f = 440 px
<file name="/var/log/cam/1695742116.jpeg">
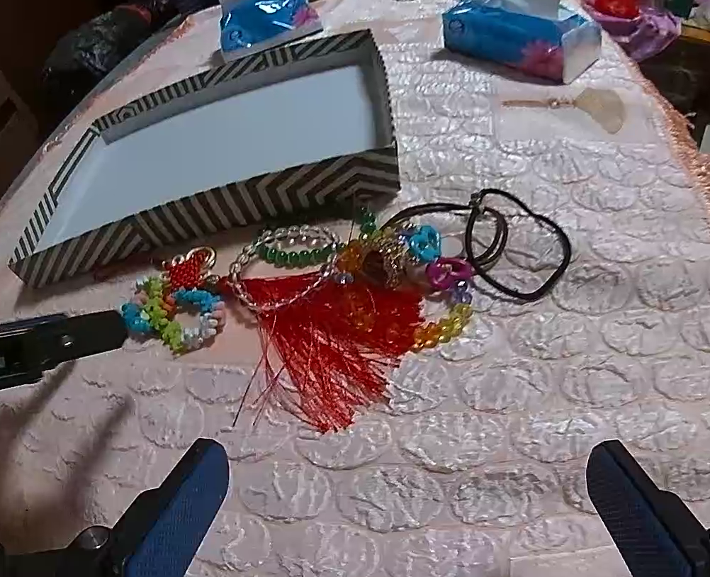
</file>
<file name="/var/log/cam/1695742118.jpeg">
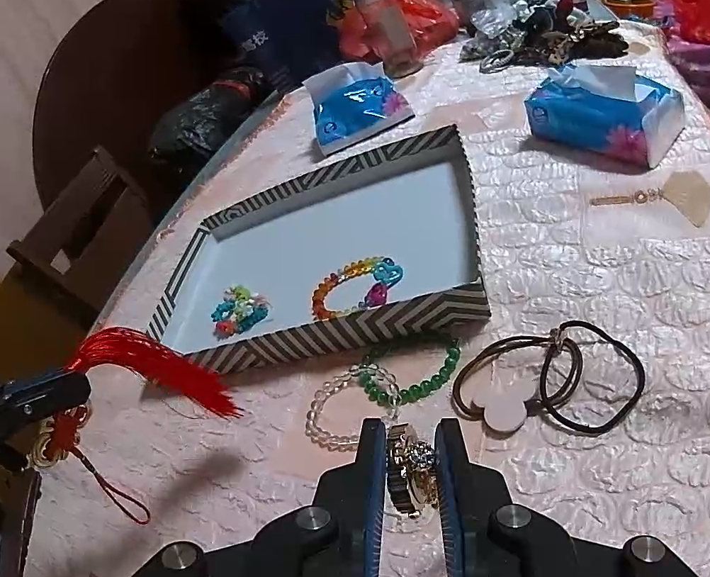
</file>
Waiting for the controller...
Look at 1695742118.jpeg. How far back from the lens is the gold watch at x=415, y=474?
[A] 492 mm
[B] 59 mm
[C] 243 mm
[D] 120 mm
[D] 120 mm

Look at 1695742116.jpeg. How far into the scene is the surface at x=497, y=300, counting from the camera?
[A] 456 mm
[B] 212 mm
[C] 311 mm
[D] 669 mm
[B] 212 mm

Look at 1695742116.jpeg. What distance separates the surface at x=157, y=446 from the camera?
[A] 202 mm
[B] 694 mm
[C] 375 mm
[A] 202 mm

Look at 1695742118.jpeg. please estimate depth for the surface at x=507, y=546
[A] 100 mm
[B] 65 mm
[B] 65 mm

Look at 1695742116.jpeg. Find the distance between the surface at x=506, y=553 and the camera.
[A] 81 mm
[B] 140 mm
[B] 140 mm

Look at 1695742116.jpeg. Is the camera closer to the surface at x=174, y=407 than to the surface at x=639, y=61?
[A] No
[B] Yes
[B] Yes

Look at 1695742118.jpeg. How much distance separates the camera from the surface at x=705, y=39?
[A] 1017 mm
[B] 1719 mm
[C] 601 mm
[A] 1017 mm

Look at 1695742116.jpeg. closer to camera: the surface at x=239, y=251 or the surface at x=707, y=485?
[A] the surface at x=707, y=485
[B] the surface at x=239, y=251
[A] the surface at x=707, y=485

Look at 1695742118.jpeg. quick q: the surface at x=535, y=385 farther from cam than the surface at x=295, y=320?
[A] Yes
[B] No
[B] No

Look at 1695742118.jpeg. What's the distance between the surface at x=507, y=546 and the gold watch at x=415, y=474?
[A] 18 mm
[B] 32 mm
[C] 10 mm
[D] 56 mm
[D] 56 mm

